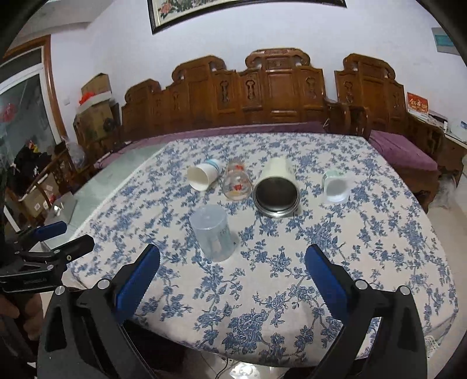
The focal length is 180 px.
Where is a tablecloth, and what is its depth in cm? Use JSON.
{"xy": [350, 248], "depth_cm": 25.7}
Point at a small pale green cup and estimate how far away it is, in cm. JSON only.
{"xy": [336, 187], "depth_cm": 33.6}
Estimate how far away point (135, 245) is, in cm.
34.1
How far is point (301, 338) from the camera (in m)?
0.165
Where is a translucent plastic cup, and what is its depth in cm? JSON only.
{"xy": [213, 232], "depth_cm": 25.2}
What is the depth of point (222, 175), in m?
0.524
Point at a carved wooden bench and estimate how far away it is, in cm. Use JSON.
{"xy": [263, 96], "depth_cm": 126.5}
